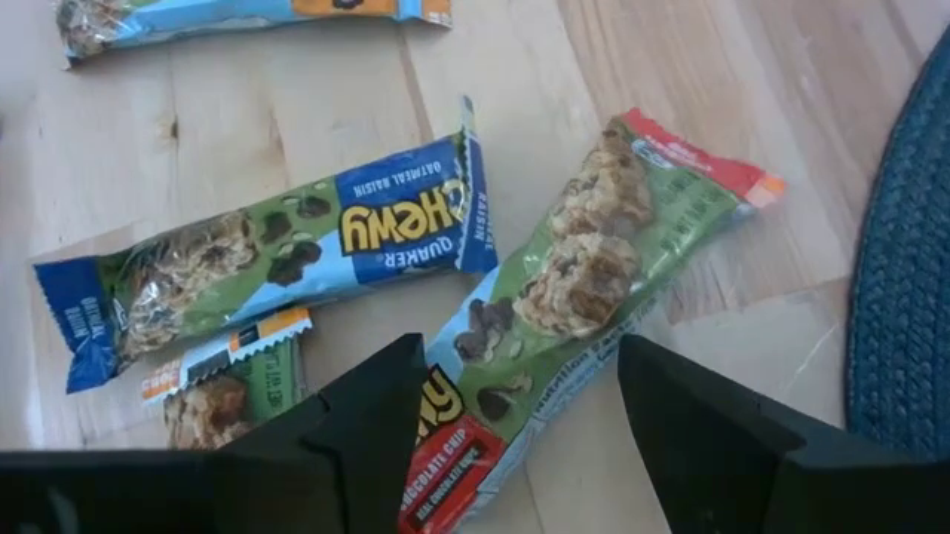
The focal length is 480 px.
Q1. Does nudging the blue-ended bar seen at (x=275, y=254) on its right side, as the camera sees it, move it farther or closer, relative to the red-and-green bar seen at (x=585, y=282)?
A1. farther

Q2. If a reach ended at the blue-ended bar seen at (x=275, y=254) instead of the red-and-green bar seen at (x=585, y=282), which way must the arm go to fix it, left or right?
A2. right

